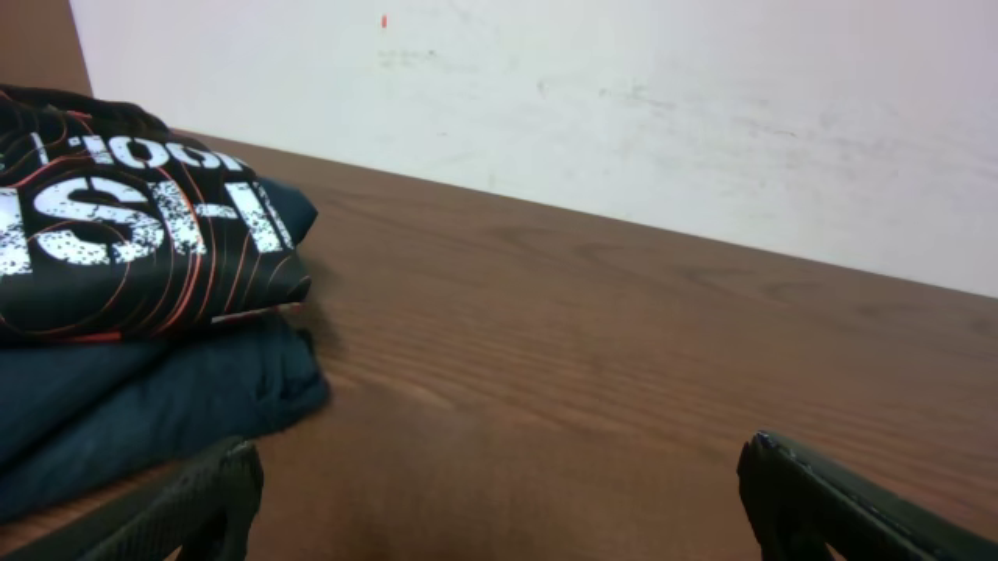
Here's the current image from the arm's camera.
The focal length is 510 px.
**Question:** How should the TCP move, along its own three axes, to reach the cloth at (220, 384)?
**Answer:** Using the gripper's own axes, the move from the fingertips to the cloth at (220, 384) is 13.9 centimeters to the left, 8.2 centimeters down and 12.9 centimeters forward.

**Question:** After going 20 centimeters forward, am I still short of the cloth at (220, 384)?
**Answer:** No.

